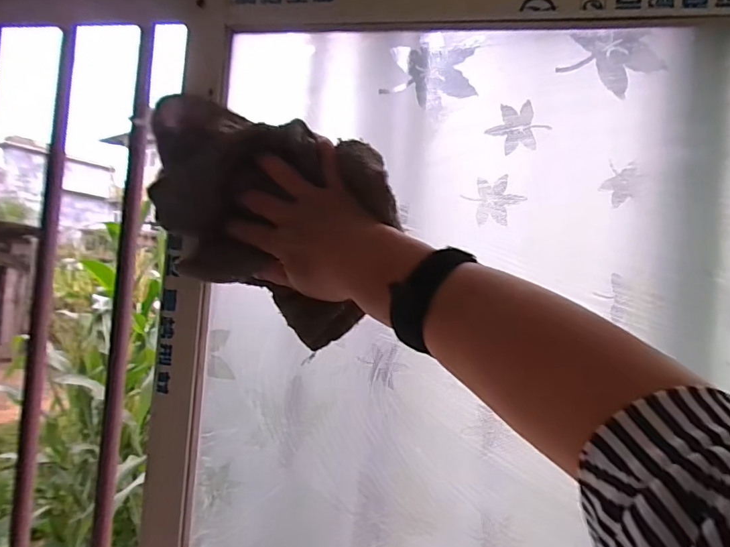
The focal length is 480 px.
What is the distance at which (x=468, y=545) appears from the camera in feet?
1.27

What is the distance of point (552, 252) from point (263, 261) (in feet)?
0.77

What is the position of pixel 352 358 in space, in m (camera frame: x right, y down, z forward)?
(-0.010, 0.072, 0.403)

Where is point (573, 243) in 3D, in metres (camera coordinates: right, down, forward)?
(0.167, -0.024, 0.378)

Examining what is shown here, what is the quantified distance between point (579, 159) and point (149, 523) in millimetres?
474

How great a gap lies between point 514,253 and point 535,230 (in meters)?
0.03

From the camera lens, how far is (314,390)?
16.14 inches

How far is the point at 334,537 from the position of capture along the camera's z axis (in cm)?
40.6

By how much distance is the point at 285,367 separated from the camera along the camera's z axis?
16.38 inches

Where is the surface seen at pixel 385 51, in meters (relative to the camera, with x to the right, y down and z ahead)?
(0.018, -0.195, 0.417)

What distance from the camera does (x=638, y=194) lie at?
37.1cm

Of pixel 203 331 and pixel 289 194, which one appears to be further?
pixel 203 331

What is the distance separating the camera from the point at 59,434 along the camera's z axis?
210.9cm

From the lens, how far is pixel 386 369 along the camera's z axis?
1.320 ft

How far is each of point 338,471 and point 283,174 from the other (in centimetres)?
25.4

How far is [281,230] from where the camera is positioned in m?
0.39

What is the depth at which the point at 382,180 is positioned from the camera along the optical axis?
1.151ft

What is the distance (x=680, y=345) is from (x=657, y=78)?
21.0cm

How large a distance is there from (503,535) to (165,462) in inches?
11.36
